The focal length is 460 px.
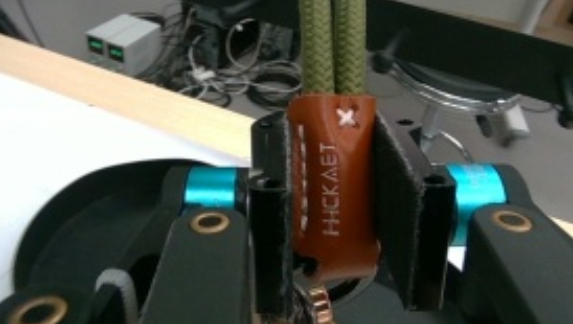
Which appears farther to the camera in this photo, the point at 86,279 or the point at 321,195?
the point at 86,279

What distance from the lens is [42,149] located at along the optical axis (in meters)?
0.374

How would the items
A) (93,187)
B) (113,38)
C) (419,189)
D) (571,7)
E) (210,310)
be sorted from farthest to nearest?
1. (571,7)
2. (113,38)
3. (93,187)
4. (419,189)
5. (210,310)

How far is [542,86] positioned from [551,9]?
2.417 metres

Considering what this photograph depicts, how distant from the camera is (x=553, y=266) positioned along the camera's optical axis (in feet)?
0.194

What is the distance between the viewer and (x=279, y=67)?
5.925ft

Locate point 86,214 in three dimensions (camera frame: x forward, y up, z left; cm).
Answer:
(32.7, -3.7, 14.3)

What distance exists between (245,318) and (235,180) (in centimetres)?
3.4

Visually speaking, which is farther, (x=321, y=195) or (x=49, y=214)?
(x=49, y=214)

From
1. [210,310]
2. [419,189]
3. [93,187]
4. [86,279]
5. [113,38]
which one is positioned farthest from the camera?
[113,38]

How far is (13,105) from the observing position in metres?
0.413

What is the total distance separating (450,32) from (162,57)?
1.629 meters

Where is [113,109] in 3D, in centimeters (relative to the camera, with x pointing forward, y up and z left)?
(45.6, 5.3, 17.4)

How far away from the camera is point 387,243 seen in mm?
89

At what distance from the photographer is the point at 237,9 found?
0.185 meters

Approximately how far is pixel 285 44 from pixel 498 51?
169.1 centimetres

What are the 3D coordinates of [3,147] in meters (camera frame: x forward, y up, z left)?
(0.370, 0.012, 0.233)

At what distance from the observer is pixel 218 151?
39.9 centimetres

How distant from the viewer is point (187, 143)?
1.318 ft

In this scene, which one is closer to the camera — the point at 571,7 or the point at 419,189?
the point at 419,189

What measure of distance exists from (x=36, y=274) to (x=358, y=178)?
270 mm

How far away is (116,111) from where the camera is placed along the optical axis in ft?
1.491

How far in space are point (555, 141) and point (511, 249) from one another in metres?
1.911
